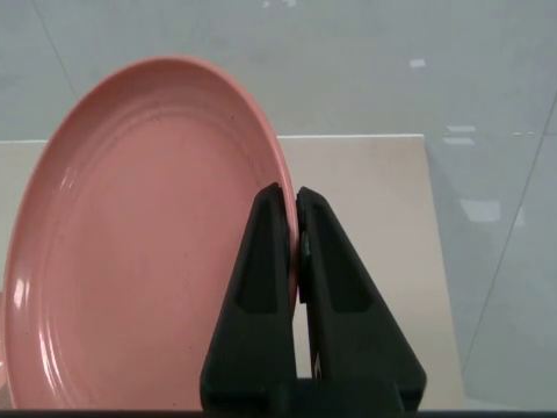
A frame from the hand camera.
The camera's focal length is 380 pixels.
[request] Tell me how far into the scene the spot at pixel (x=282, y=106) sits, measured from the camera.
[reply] 64.3 centimeters from the camera.
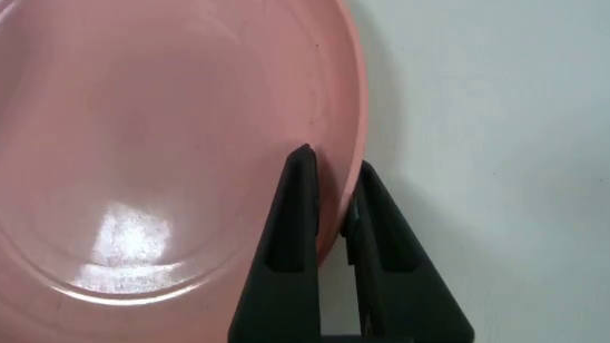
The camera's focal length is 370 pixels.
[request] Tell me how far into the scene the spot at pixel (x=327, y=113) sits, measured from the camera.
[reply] 12.7 centimeters from the camera.
